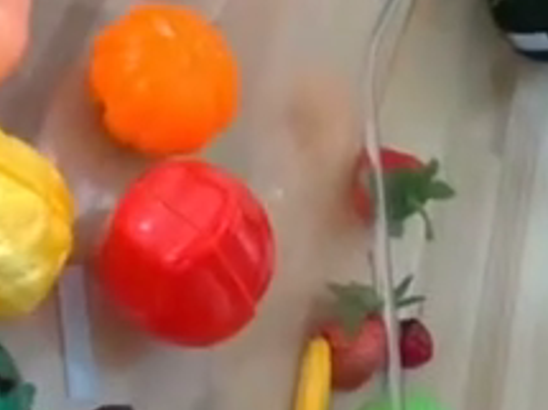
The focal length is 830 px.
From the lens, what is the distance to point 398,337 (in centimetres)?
32.6

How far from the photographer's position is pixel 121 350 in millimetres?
278

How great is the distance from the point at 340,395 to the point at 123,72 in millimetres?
149

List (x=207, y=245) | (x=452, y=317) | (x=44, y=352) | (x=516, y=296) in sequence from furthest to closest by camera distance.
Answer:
(x=516, y=296), (x=452, y=317), (x=44, y=352), (x=207, y=245)

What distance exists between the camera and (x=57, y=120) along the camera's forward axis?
28.9cm

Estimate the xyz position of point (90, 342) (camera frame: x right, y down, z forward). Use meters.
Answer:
(-0.061, 0.046, 0.271)

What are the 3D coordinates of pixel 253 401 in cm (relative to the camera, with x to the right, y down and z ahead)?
(-0.8, 7.4, 30.5)

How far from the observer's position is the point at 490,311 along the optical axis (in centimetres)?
40.6

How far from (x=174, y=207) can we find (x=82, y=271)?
5.4 cm

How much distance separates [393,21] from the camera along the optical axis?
0.42 m

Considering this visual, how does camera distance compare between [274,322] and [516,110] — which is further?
[516,110]

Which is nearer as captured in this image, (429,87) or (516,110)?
(429,87)

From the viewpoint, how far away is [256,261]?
0.26 meters

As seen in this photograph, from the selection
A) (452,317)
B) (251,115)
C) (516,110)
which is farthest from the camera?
(516,110)

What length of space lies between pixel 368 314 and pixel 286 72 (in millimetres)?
114

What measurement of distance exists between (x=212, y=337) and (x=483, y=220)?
215 millimetres

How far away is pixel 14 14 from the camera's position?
244 mm

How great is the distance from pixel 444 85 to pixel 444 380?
0.509 ft

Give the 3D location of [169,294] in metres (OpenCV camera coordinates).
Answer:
(-0.030, 0.026, 0.238)

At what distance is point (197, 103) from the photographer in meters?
0.28

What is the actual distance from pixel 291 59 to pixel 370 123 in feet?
0.16

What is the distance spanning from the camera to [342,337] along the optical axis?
1.043 ft

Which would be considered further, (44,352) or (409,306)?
(409,306)
